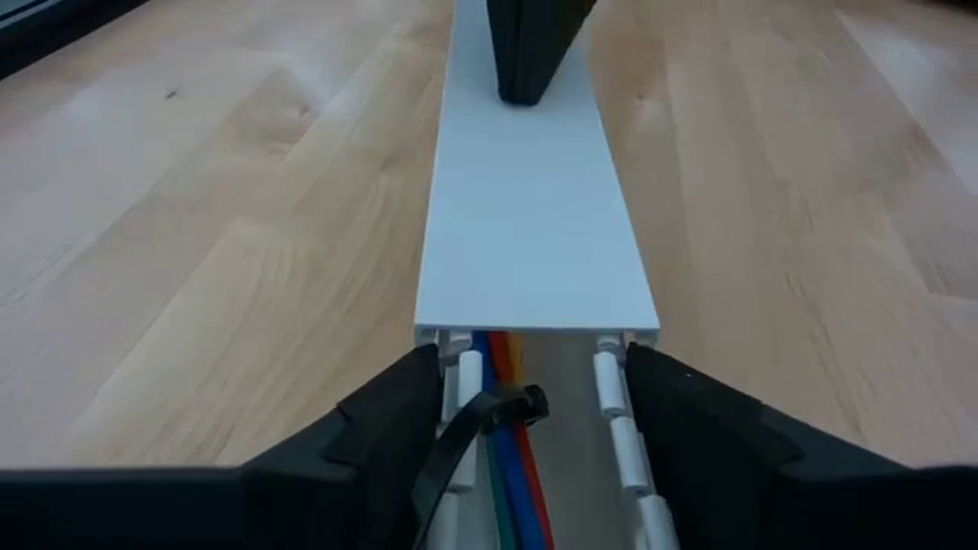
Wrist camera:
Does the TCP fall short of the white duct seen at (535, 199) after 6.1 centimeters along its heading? No
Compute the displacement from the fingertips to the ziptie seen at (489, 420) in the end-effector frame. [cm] Left 1.1 centimeters, then down 0.6 centimeters, then back 1.2 centimeters
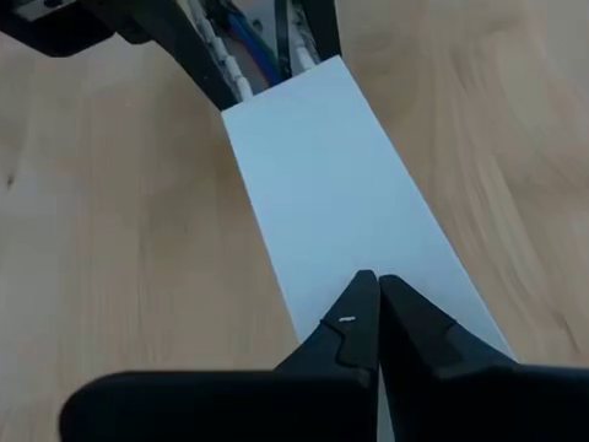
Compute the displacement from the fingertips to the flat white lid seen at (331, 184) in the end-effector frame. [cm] Left 1.2 centimeters, then up 2.5 centimeters, then forward 1.9 centimeters
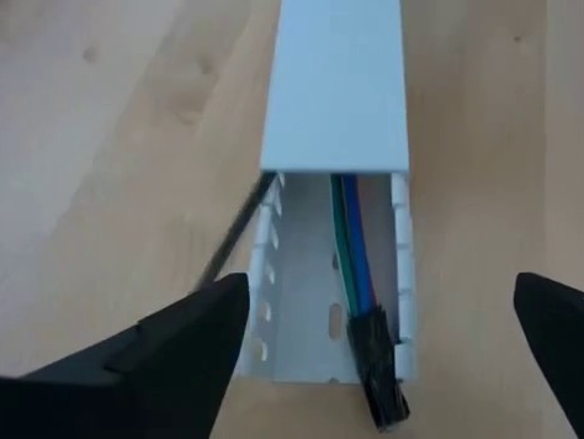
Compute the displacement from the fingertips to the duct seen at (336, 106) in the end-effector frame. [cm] Left 1.5 centimeters, then up 4.5 centimeters, then forward 5.4 centimeters
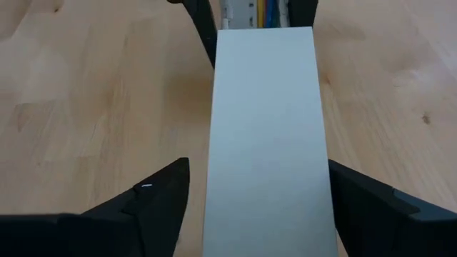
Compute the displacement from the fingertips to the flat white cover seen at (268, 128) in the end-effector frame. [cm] Right 0.4 centimeters, then up 2.3 centimeters, then back 0.8 centimeters
